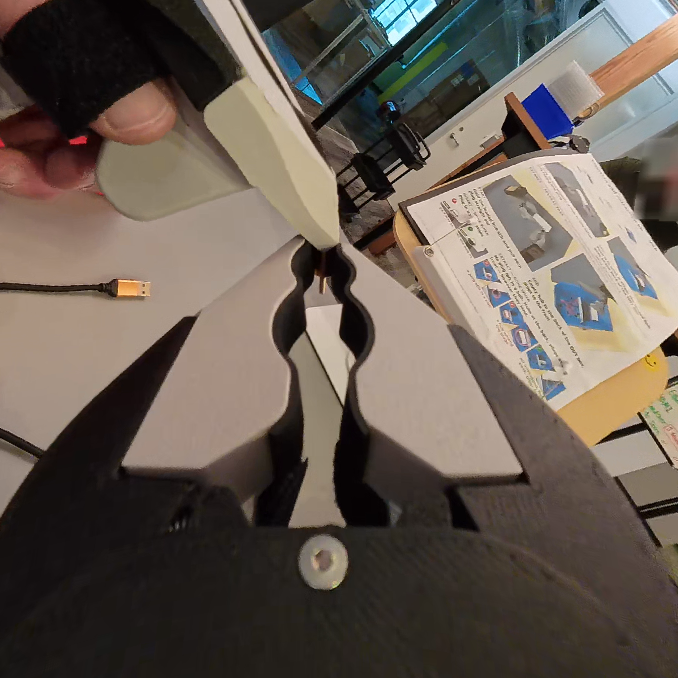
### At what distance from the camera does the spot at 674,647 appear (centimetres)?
5.4 cm

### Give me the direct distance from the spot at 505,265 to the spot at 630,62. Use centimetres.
263.1 cm

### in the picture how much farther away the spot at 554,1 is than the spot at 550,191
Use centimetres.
325.0 cm

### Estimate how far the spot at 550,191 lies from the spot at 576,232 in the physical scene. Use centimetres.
6.3 cm

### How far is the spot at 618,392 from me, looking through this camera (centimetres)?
49.4 cm

